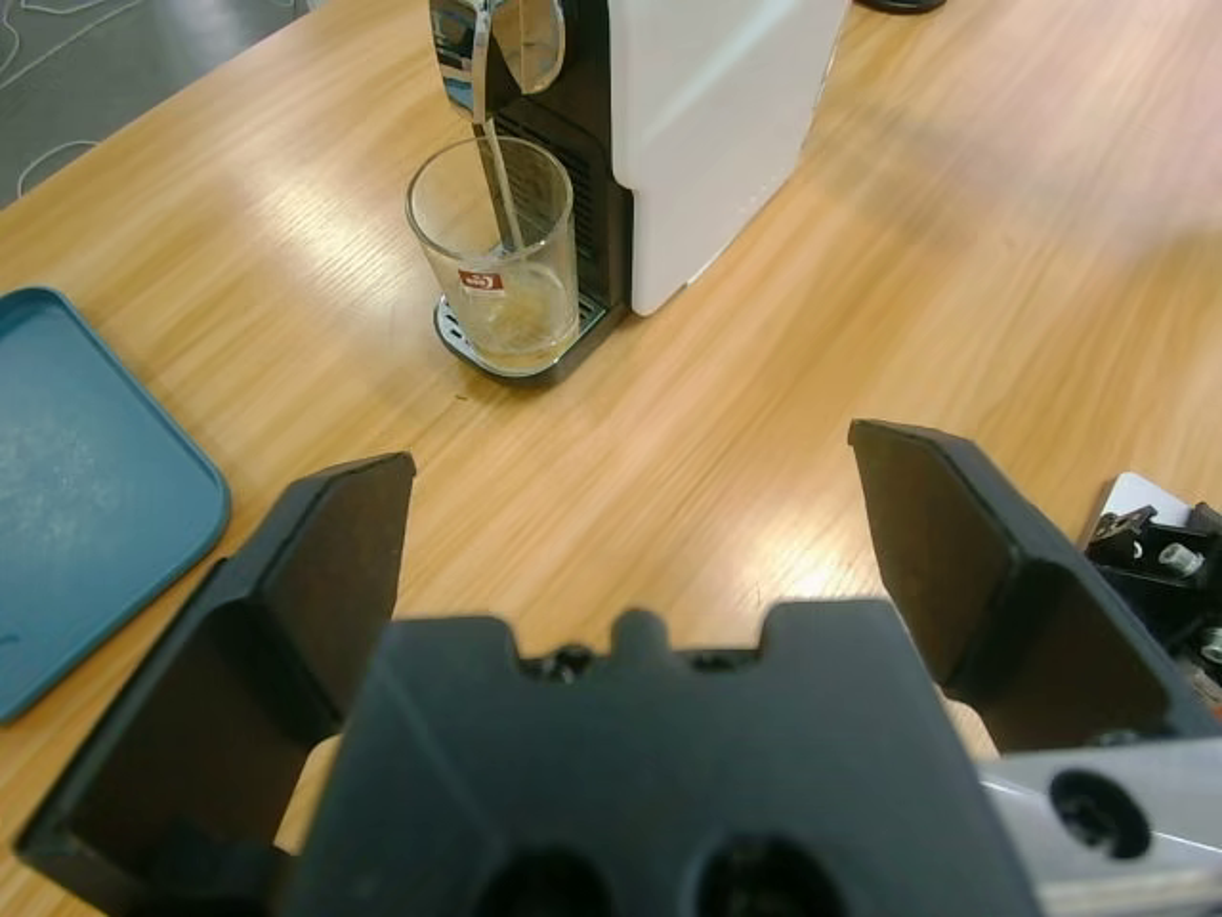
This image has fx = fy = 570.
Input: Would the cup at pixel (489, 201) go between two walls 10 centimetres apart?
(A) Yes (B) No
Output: A
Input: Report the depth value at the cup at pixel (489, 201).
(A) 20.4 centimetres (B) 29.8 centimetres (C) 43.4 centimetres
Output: B
